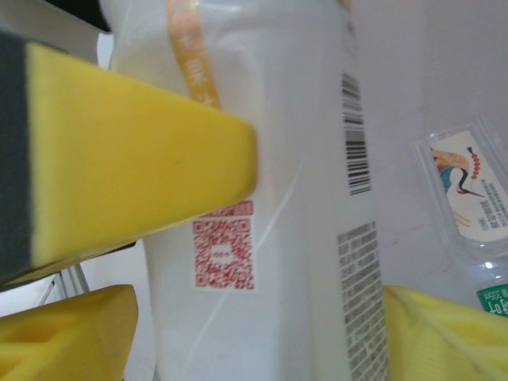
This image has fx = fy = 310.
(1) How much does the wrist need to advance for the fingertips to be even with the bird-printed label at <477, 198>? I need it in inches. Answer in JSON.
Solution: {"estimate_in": 4.2}
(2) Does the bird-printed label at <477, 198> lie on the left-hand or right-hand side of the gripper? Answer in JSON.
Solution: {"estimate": "right"}
